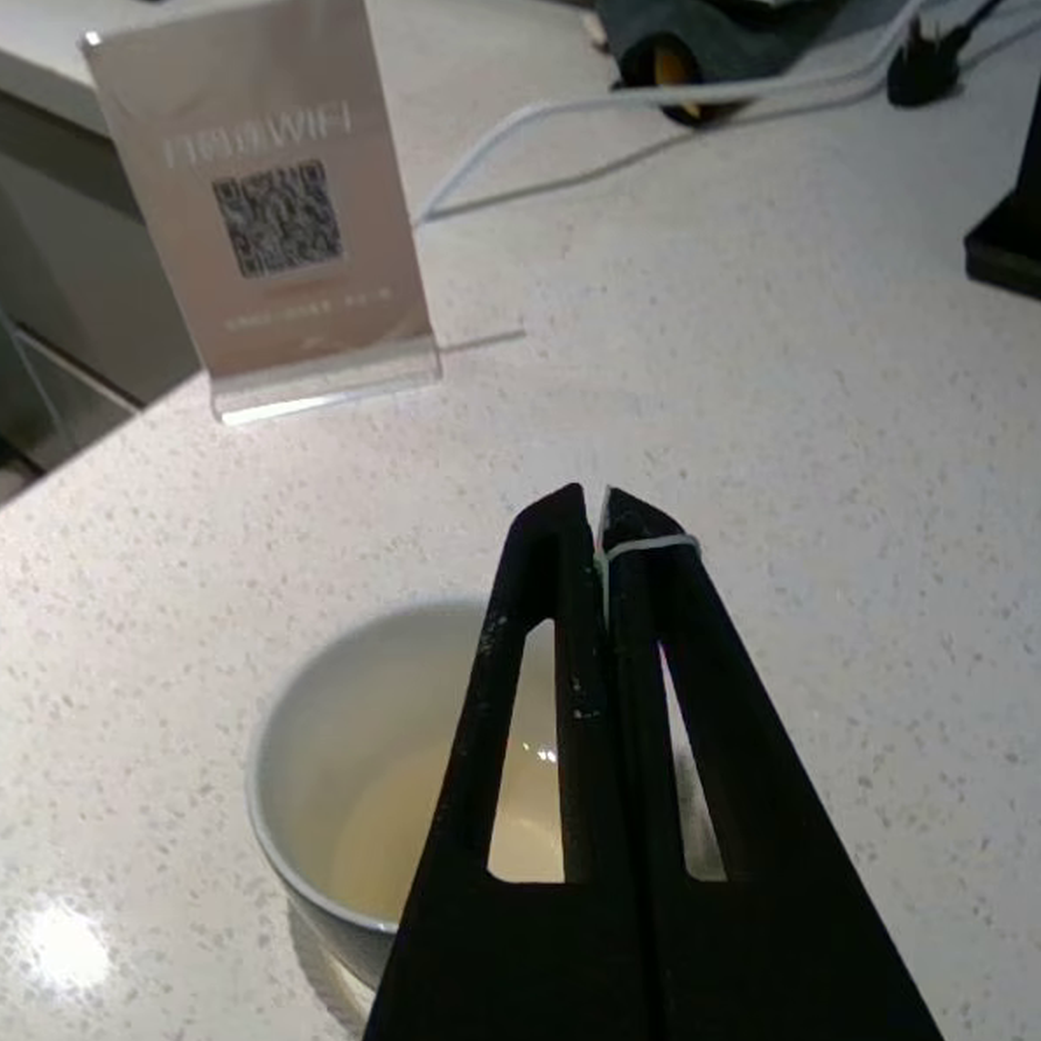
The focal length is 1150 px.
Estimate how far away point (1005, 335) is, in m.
0.452
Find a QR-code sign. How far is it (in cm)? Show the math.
Position in the image: (280, 221)
Edges: (227, 232), (331, 206)
Span in the image = sqrt((331 - 227)^2 + (232 - 206)^2) = 107 px
Physical span ≈ 4.0 cm
Depth = focal length * physical span / span in the image = 1150 * 4.0 / 107 = 43.0 cm
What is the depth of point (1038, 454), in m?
0.410
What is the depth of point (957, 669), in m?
0.355
